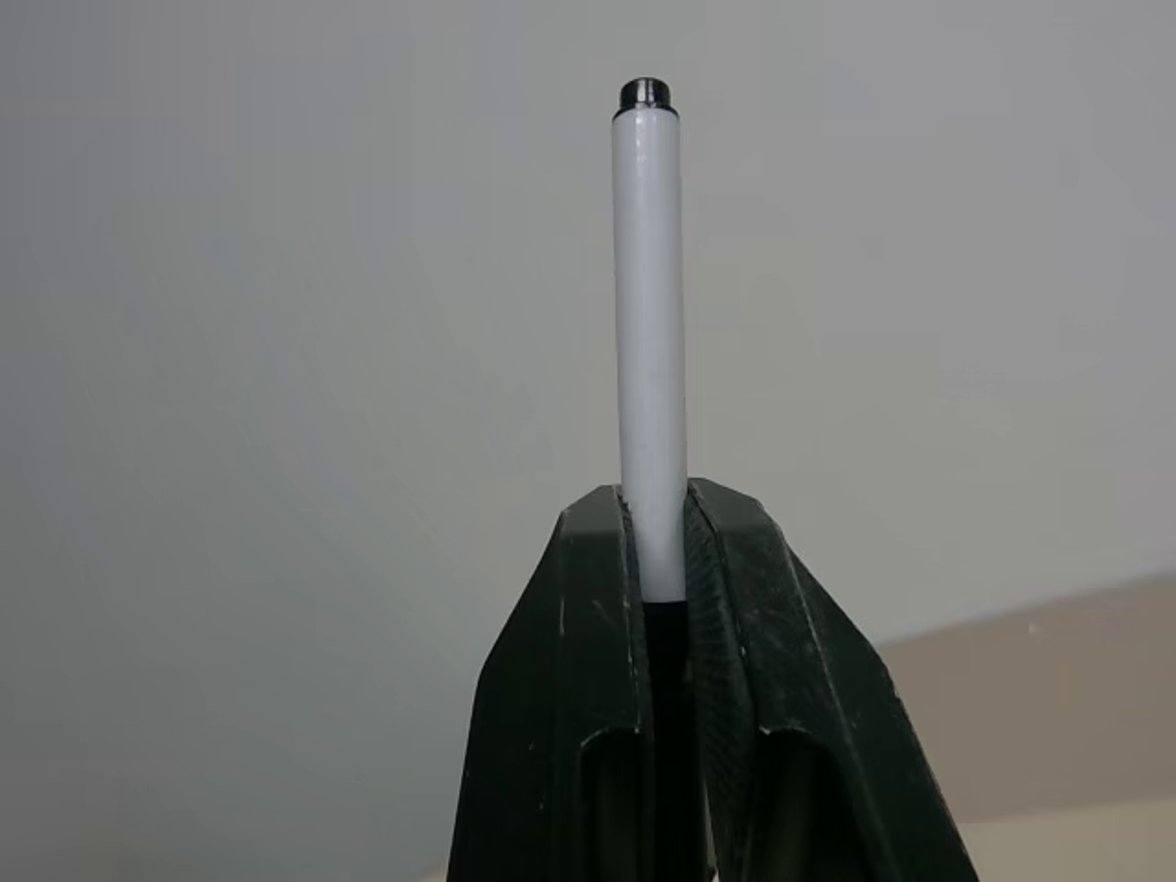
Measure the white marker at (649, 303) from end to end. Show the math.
Real span ≈ 6.4 cm
Edges: (644, 79), (656, 601)
Span in the image = √((656 − 644)² + (601 − 79)²) = 522 px
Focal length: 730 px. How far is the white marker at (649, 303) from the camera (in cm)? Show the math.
Depth = focal length × real span / span in the image = 730 × 6.4 / 522 = 9.0 cm
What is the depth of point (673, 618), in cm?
8.3
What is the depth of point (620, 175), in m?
0.093
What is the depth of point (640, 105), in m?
0.090
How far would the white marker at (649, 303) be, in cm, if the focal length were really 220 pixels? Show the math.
Depth = focal length × real span / span in the image = 220 × 6.4 / 522 = 2.7 cm
